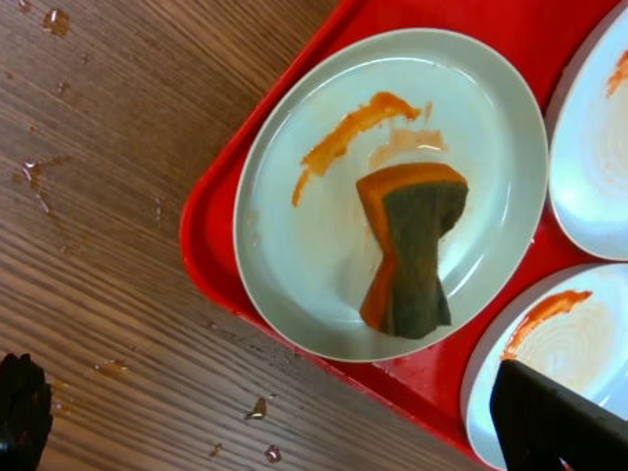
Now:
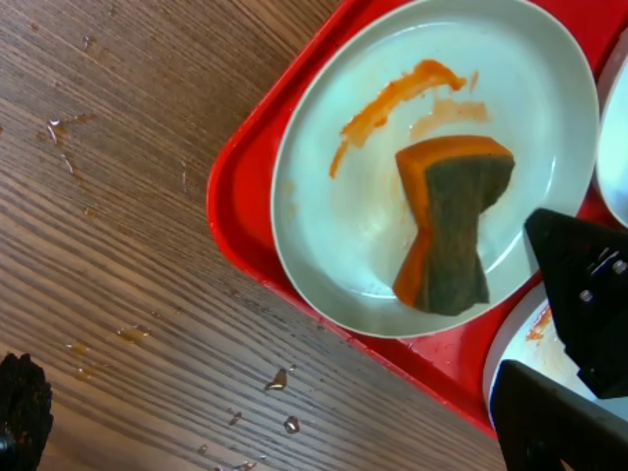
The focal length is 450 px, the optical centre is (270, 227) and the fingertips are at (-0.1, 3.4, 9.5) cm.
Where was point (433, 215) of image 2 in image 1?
[393, 241]
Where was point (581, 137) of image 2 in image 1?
[532, 165]
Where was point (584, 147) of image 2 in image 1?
[535, 173]
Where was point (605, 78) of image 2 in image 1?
[552, 109]
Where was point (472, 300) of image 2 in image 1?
[435, 323]
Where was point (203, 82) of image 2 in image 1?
[174, 123]
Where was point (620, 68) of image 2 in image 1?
[564, 100]
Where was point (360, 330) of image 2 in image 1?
[333, 357]
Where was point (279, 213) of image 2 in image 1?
[242, 241]
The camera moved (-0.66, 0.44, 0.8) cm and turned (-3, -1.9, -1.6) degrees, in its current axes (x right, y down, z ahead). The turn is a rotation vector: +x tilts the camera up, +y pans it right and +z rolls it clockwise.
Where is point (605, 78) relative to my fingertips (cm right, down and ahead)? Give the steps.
Same point in image 1: (552, 109)
Lens distortion: small
With the camera's turn undone = (552, 109) rotated by (3, 1.9, 1.6) degrees = (581, 89)
Shift in x = 581 - 605 = -24 px
Pixels from centre = 581 - 270 = 311 px
Depth = (focal length × move right - pixels from centre × move ahead) / shift = (450 × (-0.66) - 311 × 0.8) / (-24) = (-297 - 248.8) / (-24) = -545.8 / (-24) = 22.7 cm
Right of the camera ≈ 17.2 cm
Down from the camera ≈ -7.7 cm
Offset = (right, down, depth) - fingertips = (17.2, -7.7, 22.7) - (-0.1, 3.4, 9.5) = (17.3, -11.1, 13.2) cm
Is that point where the fingertips would close? no
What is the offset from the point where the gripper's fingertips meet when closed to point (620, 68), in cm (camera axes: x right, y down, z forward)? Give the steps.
Same point in image 1: (564, 100)
Lens distortion: small
With the camera's turn undone = (564, 100) rotated by (3, 1.9, 1.6) degrees = (595, 80)
Shift in x = 595 - 620 = -25 px
Pixels from centre = 595 - 270 = 325 px
Depth = (focal length × move right - pixels from centre × move ahead) / shift = (450 × (-0.66) - 325 × 0.8) / (-25) = (-297 - 260) / (-25) = -557 / (-25) = 22.3 cm
Right of the camera ≈ 17.6 cm
Down from the camera ≈ -8.0 cm
Offset = (right, down, depth) - fingertips = (17.6, -8.0, 22.3) - (-0.1, 3.4, 9.5) = (17.7, -11.4, 12.8) cm
Is that point where the fingertips would close? no
